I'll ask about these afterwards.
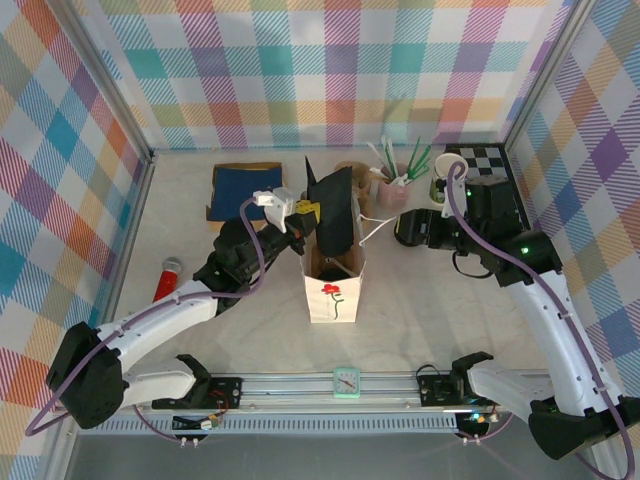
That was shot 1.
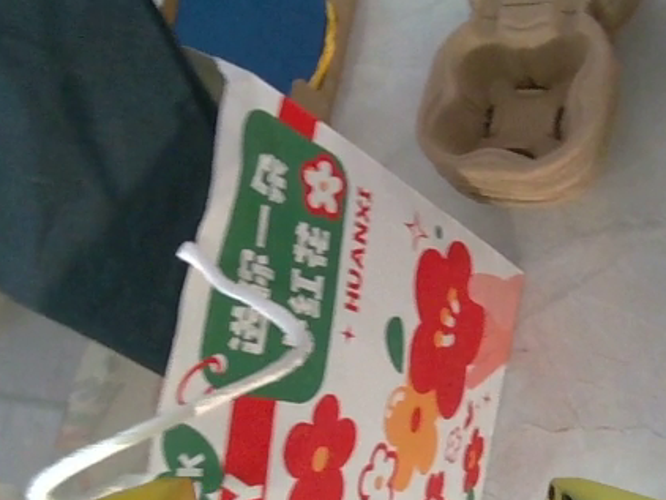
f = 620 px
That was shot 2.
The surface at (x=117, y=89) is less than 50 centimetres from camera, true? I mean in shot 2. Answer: yep
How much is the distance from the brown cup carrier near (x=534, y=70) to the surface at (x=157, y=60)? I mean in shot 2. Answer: 26.3 centimetres
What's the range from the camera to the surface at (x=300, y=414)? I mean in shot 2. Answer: 21.7 centimetres
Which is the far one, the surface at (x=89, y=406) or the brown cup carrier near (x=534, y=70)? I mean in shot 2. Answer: the brown cup carrier near (x=534, y=70)
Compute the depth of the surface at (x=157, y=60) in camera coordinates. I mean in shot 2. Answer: 19.2 centimetres
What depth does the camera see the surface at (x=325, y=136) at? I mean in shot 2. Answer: 23.6 centimetres
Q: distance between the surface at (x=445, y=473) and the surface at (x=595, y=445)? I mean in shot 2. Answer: 9.5 centimetres
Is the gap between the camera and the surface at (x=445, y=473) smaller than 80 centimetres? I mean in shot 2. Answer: yep
